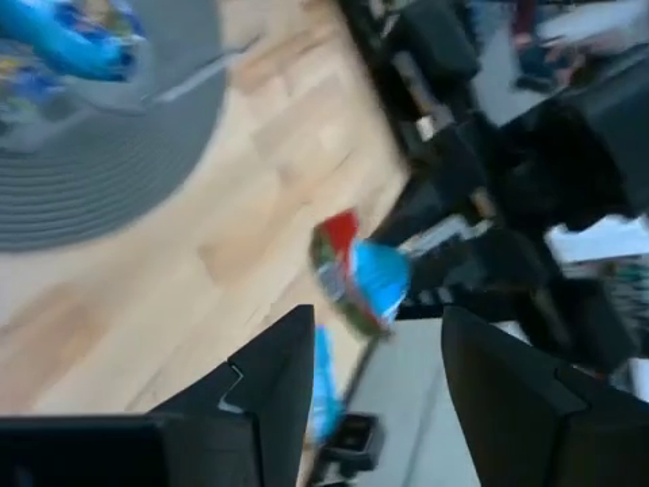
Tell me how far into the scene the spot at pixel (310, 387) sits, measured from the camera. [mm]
97mm

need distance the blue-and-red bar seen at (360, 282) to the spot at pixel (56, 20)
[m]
0.227m

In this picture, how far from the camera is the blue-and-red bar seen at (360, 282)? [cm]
15.8cm

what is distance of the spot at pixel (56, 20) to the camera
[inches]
9.6in

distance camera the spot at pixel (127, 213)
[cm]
30.4cm

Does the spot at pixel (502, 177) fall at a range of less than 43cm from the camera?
Yes

